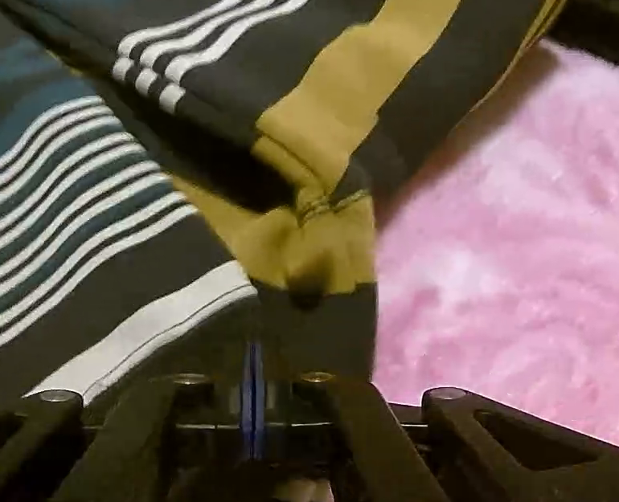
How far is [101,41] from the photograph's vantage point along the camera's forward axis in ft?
0.707

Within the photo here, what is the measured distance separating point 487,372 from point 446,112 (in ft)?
0.308

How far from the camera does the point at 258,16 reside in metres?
0.224

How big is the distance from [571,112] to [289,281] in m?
0.157

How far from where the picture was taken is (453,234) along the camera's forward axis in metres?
0.206

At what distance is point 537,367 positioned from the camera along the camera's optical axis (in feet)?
0.588

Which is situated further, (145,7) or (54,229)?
(145,7)

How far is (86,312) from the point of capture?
0.165 metres

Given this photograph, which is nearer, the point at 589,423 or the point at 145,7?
the point at 589,423

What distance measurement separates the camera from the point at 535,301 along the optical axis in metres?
0.192

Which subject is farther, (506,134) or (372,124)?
(506,134)

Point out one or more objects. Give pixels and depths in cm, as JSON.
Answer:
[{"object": "sleeve", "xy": [267, 3], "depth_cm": 23.6}, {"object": "pink cover", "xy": [611, 259], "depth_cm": 20.3}]

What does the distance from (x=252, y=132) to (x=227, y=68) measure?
0.031 meters

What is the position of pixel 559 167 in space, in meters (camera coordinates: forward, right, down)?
(0.226, 0.102, -0.032)

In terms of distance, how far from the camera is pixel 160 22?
0.735 feet

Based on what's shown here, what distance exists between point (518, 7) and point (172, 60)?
14.5 centimetres

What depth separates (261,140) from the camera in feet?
0.599

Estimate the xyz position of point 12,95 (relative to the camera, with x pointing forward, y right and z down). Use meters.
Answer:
(0.198, -0.110, -0.057)
